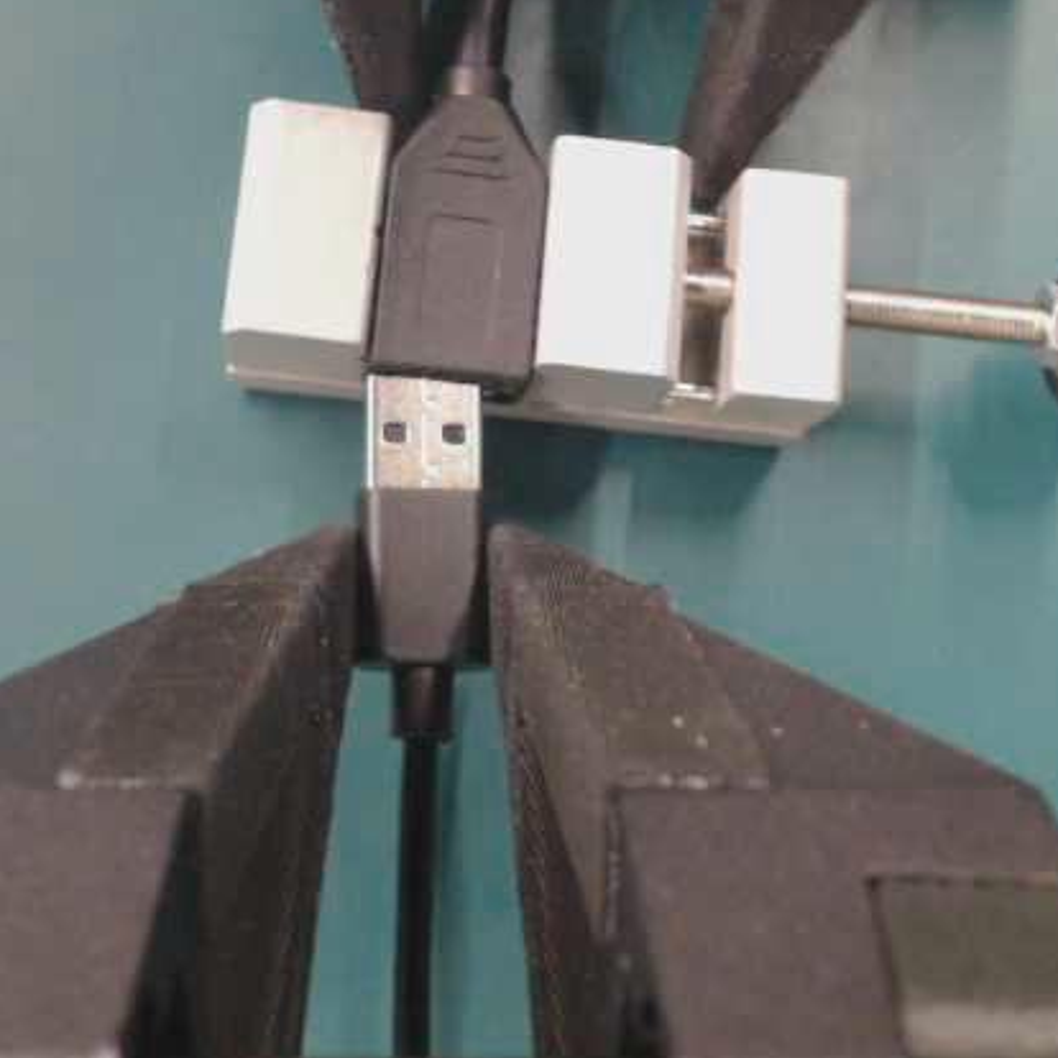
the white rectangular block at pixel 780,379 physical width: 1 cm
